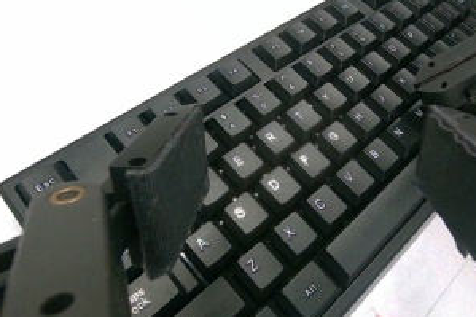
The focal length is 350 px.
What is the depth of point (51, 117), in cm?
16.8
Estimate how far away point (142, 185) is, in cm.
7.5
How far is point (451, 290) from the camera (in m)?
0.15
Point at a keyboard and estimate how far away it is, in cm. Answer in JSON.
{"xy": [316, 209], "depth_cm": 14.4}
